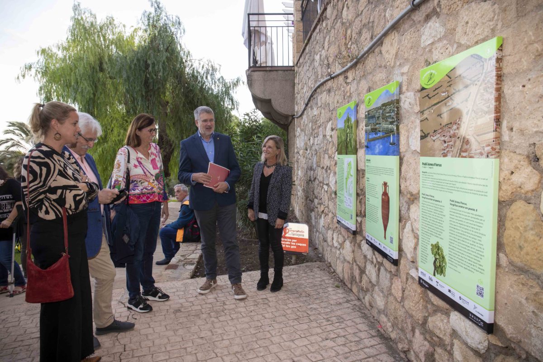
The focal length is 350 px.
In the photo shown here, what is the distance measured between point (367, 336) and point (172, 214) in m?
7.42

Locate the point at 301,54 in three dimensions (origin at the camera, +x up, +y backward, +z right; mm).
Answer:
(2456, -6730, 586)

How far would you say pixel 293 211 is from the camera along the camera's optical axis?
326 inches

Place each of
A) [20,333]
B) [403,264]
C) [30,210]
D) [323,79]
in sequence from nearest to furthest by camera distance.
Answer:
[30,210] < [403,264] < [20,333] < [323,79]

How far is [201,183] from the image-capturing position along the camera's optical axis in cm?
363

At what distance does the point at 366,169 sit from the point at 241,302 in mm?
1840

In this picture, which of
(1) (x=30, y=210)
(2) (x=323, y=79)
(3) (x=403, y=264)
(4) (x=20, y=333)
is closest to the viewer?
(1) (x=30, y=210)

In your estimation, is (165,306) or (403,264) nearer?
(403,264)

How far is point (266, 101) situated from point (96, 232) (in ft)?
19.6

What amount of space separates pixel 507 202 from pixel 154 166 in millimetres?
2818

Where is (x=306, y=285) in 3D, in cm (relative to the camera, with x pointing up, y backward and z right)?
(-120, -397, 40)

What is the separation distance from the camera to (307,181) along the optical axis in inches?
239

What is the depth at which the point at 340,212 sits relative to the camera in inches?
153

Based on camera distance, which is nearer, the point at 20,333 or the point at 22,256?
the point at 20,333

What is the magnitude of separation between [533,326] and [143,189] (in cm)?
292

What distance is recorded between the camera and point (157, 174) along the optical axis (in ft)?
11.0

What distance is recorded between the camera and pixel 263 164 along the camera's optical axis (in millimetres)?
3865

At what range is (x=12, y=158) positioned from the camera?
15.5 metres

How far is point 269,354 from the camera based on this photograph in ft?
8.56

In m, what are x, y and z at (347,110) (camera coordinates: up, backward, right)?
(0.73, -3.58, 0.79)

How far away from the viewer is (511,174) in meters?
1.49

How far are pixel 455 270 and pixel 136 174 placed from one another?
263 cm

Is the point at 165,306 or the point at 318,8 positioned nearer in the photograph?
the point at 165,306
